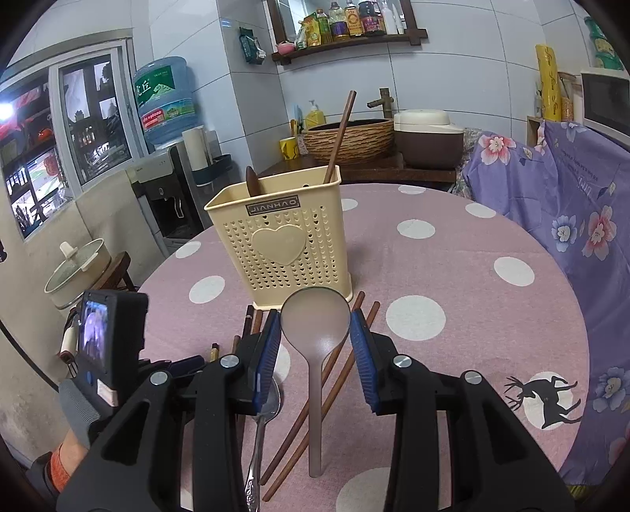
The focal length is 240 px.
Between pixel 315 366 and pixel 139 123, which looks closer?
pixel 315 366

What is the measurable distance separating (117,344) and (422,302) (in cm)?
30.3

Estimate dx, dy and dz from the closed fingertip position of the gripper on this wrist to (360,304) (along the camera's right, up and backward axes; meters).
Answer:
(0.054, -0.025, -0.158)

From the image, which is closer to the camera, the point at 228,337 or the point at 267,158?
the point at 228,337

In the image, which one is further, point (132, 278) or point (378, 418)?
point (132, 278)

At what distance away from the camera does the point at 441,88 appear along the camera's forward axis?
815mm

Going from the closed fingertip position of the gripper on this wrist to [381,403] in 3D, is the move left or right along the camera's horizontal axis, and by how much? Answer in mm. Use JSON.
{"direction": "right", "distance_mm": 19}

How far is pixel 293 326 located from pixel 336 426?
0.132 m

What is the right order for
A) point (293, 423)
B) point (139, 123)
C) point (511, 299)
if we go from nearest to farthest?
point (293, 423) < point (511, 299) < point (139, 123)

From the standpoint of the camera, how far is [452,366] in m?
0.192

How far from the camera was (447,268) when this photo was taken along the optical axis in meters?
0.308

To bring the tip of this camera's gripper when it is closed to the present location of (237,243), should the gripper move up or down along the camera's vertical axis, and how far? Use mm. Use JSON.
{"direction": "up", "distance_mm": 48}

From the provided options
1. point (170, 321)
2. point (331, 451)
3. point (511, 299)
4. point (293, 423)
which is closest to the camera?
point (331, 451)

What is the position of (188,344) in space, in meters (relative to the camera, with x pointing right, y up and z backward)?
(-0.171, -0.121, -0.278)

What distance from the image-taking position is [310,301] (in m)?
0.125

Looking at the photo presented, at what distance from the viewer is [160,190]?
86.1cm

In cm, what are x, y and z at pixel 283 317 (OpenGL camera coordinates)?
(-1.6, -3.2, -11.9)

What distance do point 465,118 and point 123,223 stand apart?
1.664 m

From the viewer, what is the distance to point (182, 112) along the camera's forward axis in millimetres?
761

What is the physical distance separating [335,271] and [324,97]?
1124 mm

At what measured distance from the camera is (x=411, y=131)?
0.613m

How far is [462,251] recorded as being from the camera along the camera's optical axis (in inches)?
12.95

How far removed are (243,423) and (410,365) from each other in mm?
195

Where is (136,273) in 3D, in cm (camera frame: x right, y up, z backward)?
(-85.4, -9.4, -91.9)

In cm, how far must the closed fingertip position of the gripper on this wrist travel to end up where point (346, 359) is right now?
12.7

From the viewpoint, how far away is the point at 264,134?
3.315ft

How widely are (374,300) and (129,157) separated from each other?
4.093ft
